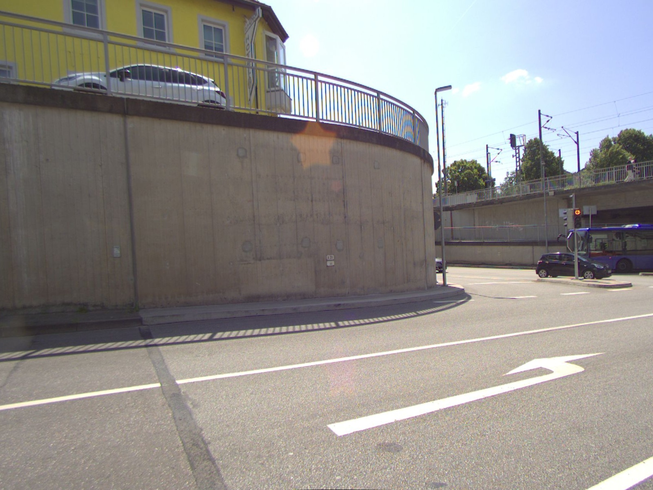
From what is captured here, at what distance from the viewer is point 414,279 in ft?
44.3

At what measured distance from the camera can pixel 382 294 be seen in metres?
11.3

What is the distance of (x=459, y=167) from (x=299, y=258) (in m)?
73.0

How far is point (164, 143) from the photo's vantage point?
8851 mm

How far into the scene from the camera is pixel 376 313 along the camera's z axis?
8854 mm

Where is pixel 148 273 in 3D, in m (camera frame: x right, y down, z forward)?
(-3.75, 0.59, 8.65)

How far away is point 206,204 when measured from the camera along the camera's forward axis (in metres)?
9.24

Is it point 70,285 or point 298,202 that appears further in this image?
point 298,202

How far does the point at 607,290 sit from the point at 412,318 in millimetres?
9945

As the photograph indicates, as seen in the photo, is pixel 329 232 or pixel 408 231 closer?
pixel 329 232

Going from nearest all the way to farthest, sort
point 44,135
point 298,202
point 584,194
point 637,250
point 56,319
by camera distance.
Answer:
1. point 56,319
2. point 44,135
3. point 298,202
4. point 637,250
5. point 584,194

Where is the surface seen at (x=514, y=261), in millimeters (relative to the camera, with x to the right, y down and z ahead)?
(16275, 1399, 34017)

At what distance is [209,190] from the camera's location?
30.4ft

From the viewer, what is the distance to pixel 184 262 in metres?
9.00

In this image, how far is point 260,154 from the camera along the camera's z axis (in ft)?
32.6

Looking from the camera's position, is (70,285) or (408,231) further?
(408,231)

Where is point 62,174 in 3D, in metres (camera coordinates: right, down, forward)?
(-5.06, -1.30, 7.94)

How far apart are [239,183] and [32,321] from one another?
15.5ft

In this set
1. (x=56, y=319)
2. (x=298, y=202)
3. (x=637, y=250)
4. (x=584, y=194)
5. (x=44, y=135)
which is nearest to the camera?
(x=56, y=319)

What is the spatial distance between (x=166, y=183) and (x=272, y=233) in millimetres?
2629

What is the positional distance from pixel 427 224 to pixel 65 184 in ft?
37.4

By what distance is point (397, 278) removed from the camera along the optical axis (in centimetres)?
1264

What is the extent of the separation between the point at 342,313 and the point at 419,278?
5.79 meters
